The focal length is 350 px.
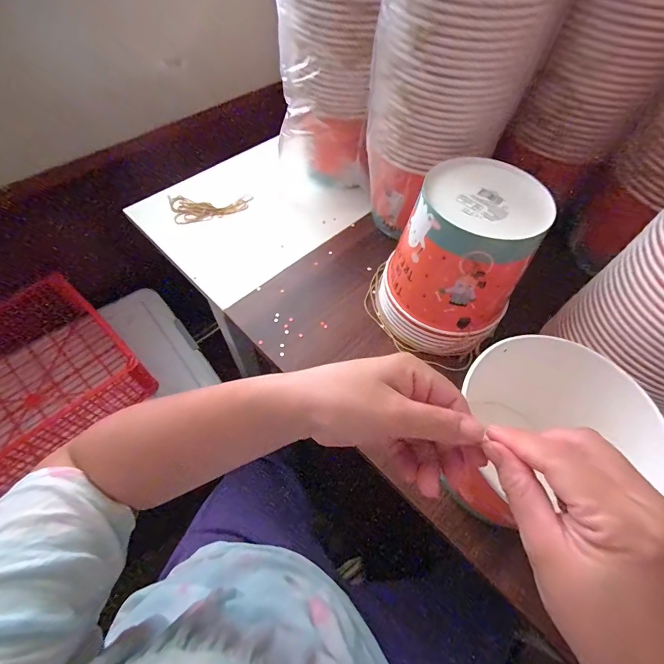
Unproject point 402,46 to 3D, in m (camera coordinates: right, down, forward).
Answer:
(0.071, -0.288, 0.351)

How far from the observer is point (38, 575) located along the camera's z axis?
19.6 centimetres

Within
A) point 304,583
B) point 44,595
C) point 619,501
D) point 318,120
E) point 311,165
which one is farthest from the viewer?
point 311,165

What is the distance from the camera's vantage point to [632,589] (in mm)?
144

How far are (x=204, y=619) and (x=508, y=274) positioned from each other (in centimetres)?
41.8

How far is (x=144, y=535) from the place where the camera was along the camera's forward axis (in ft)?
1.796

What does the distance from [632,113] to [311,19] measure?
39.4 cm

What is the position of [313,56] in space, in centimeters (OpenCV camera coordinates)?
(-2.4, -36.1, 45.6)

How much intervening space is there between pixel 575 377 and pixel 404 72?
0.346 m

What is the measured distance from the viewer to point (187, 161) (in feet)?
2.803

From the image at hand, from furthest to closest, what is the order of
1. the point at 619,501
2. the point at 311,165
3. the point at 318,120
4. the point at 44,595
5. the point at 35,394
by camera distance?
the point at 35,394, the point at 311,165, the point at 318,120, the point at 44,595, the point at 619,501

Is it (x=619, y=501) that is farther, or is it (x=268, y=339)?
(x=268, y=339)

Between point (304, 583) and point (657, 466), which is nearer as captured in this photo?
point (657, 466)

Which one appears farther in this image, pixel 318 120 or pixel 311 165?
pixel 311 165

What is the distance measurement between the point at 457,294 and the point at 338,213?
12.09 inches

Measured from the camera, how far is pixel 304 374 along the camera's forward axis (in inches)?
9.19

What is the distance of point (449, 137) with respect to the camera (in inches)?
15.79

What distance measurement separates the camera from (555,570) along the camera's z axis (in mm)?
165

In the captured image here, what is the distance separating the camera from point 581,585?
0.156 m

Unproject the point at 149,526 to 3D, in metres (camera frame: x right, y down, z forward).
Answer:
(-0.293, 0.313, 0.560)

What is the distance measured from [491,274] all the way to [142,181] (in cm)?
79.8

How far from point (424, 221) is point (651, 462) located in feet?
0.902

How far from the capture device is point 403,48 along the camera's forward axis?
0.351 meters
